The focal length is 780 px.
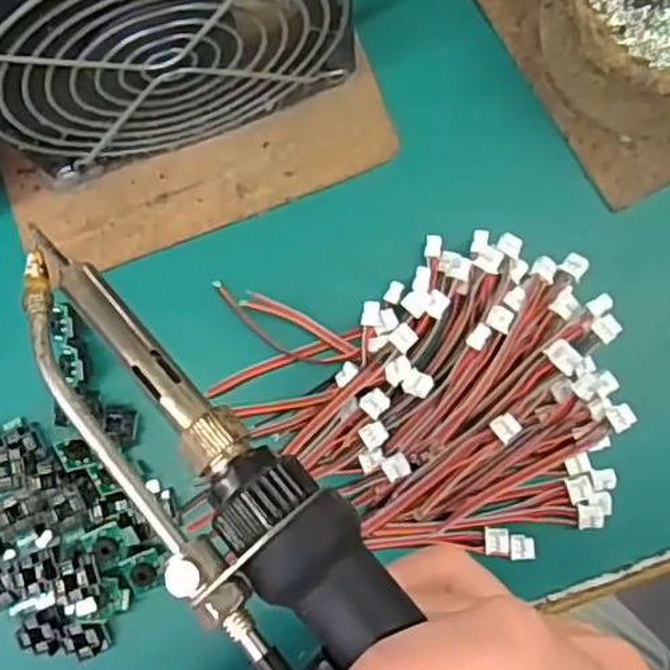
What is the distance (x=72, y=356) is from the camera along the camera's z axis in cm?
27.5

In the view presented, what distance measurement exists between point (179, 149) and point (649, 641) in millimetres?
393

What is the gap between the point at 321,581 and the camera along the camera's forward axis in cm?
13.8

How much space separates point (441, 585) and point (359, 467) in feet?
0.29

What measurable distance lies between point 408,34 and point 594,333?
0.14 metres

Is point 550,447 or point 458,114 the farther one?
point 458,114

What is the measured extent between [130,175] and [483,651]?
8.88 inches

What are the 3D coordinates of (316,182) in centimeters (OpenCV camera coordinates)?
(-0.7, -5.7, 28.7)

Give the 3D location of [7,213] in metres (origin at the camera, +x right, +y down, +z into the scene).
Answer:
(-0.125, -0.047, 0.291)

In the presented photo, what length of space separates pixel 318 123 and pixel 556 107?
8.7cm

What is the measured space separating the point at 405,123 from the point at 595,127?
7.1cm

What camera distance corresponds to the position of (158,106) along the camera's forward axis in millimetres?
254

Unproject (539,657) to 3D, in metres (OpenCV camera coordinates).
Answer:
(0.031, 0.049, 0.123)

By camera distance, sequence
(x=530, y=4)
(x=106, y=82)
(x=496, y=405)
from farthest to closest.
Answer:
(x=530, y=4)
(x=496, y=405)
(x=106, y=82)

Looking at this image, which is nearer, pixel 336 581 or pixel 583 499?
pixel 336 581

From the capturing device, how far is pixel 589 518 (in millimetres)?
263

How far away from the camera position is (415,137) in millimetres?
308

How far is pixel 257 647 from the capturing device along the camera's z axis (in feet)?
0.44

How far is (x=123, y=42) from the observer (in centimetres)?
21.6

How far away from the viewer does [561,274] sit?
27.3 centimetres

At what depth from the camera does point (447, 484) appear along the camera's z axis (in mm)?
266

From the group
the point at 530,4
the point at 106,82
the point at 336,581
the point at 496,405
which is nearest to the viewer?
the point at 336,581
